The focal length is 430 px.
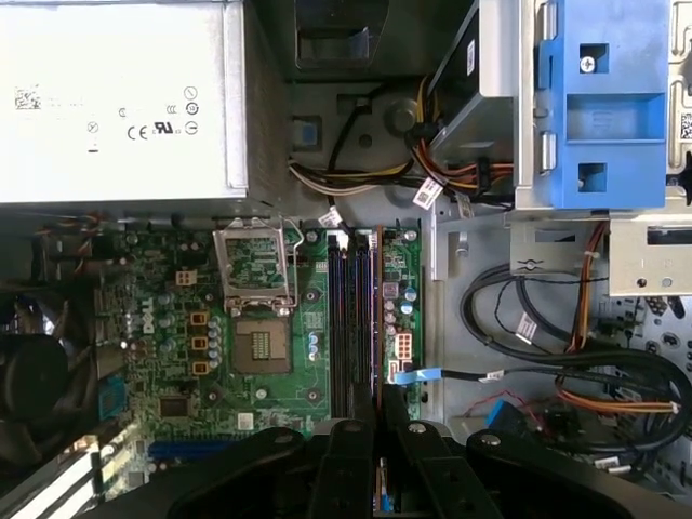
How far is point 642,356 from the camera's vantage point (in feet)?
0.888

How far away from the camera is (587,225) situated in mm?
268

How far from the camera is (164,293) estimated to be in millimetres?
308

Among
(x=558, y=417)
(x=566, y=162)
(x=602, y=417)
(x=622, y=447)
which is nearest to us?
(x=566, y=162)

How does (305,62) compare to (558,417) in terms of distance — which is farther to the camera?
(558,417)

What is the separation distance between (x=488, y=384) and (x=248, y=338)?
0.616 ft

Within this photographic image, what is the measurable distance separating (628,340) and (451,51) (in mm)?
242

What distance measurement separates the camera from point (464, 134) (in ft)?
0.741

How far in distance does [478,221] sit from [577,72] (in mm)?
165

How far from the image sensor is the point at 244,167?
0.550 feet

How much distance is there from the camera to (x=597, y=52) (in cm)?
15.8

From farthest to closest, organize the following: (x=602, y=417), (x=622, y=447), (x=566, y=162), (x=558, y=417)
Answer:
(x=602, y=417) → (x=558, y=417) → (x=622, y=447) → (x=566, y=162)

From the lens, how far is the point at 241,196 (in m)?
0.168

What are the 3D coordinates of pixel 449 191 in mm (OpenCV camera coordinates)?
(73, -52, 305)

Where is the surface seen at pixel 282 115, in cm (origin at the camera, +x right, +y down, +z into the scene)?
(-4.0, -9.4, 26.9)

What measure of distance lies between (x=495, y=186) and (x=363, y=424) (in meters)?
0.238

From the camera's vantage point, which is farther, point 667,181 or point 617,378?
point 617,378

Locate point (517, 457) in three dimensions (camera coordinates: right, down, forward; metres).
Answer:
(0.039, 0.044, 0.096)

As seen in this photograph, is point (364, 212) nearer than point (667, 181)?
No

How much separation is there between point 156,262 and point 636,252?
11.52 inches

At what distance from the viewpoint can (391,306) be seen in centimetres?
30.3

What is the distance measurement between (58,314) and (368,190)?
212mm

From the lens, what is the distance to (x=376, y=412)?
0.490 feet
